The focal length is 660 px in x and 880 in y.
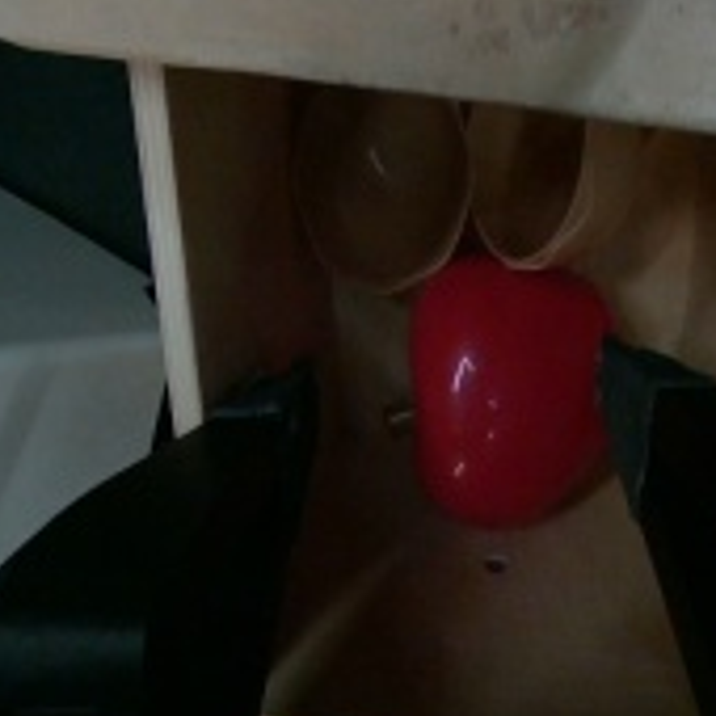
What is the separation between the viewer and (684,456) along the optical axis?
10.3 centimetres

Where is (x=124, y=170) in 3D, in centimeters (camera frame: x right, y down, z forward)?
(-7.7, -4.7, 22.4)

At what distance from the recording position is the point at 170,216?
4.18 inches

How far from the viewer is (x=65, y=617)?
7.5 cm

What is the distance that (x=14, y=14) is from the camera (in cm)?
8.7

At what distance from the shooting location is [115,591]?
76mm

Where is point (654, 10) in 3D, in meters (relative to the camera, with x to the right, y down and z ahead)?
(0.033, -0.029, 0.070)

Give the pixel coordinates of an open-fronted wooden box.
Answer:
(524, 14)

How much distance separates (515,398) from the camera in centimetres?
14.2

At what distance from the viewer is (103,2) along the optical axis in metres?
0.08

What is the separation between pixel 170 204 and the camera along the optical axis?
0.11m
